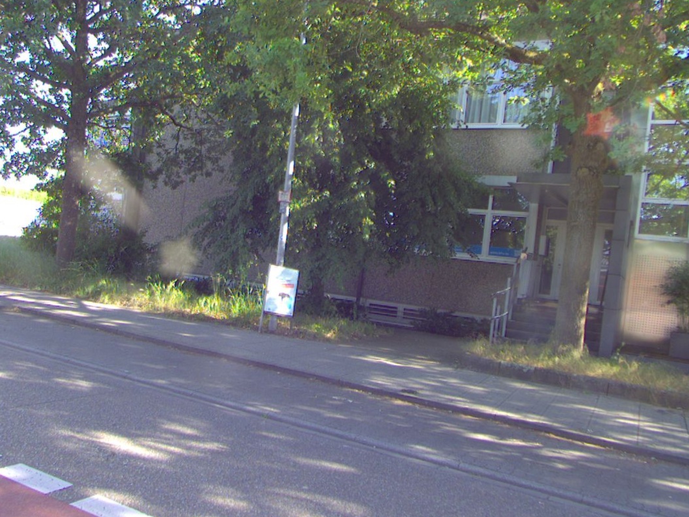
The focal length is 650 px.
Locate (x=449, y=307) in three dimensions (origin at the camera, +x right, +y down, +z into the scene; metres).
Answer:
(3.06, 1.41, 19.94)

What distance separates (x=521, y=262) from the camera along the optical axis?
16.5 m

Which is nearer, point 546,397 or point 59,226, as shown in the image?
point 546,397

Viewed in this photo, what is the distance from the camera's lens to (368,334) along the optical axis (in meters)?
14.2

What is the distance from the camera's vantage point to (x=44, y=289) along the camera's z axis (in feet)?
46.3

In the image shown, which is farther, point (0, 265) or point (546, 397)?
point (0, 265)

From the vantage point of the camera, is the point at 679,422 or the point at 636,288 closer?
the point at 679,422

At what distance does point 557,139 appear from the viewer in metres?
7.64

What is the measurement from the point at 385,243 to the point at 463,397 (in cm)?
736

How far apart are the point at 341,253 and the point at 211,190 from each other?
1055 cm

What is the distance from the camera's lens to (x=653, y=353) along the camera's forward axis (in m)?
15.9

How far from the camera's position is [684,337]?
15.4 meters

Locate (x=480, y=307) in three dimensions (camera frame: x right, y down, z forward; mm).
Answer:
(3885, 1376, 19588)

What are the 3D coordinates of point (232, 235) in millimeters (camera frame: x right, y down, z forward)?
(-2605, -524, 14750)

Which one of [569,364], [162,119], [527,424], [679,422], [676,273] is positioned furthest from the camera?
[162,119]

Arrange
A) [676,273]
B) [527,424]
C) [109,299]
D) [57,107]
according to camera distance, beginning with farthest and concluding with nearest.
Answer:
[57,107]
[676,273]
[109,299]
[527,424]

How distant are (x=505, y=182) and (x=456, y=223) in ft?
15.1

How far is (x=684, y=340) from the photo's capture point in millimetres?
15387

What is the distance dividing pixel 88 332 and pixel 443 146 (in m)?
8.81

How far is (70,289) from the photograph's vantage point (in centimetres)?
1435

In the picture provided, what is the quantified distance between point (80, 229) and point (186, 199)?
259 inches

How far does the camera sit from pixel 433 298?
792 inches

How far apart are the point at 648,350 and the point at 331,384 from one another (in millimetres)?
10885
